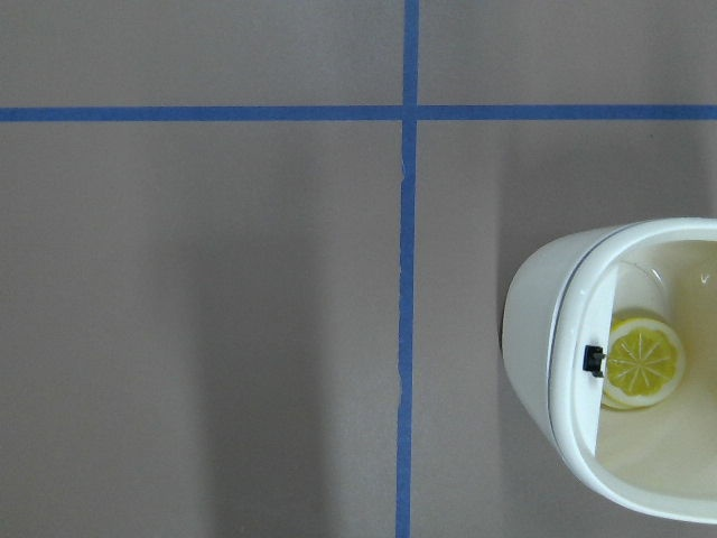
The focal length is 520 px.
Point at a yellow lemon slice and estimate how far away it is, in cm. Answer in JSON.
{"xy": [643, 361], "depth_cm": 34.3}
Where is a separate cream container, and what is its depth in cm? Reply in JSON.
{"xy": [538, 337], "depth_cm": 25.4}
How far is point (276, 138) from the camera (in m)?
0.363
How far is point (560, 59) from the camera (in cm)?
35.2
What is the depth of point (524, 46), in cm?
35.3
